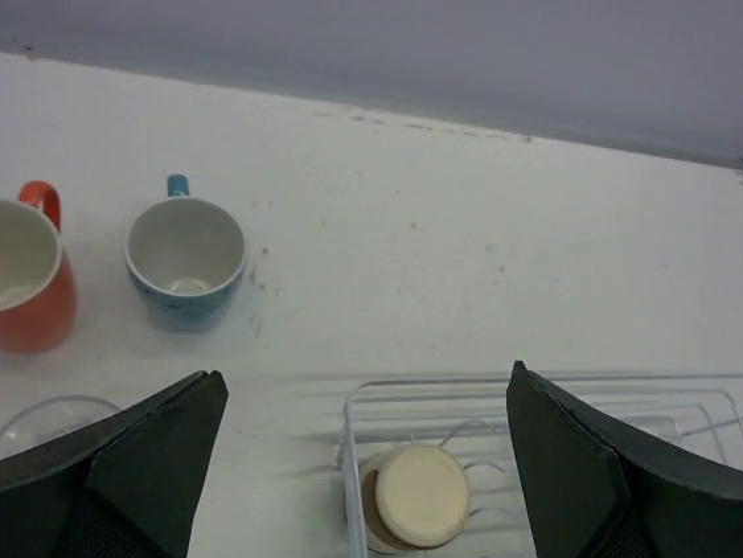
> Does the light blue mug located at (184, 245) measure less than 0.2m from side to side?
yes
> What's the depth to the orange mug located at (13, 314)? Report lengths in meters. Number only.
0.311
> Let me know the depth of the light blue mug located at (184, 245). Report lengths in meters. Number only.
0.401
